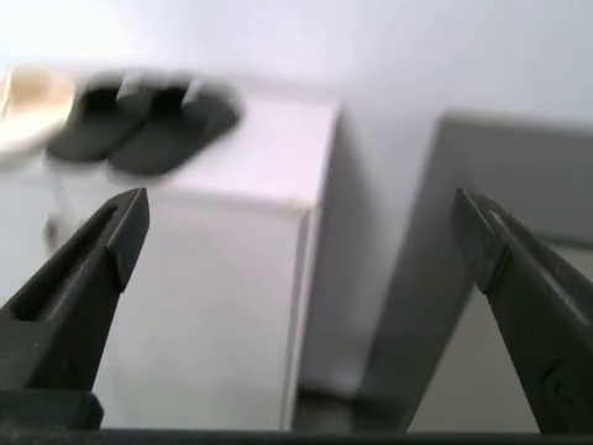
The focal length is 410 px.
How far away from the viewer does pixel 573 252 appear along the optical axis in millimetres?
353

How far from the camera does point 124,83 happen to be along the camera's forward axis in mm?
509

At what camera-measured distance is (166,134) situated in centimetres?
41.3

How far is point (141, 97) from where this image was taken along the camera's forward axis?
0.461 meters

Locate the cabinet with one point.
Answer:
(215, 308)

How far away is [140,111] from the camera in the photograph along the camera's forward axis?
43.8cm
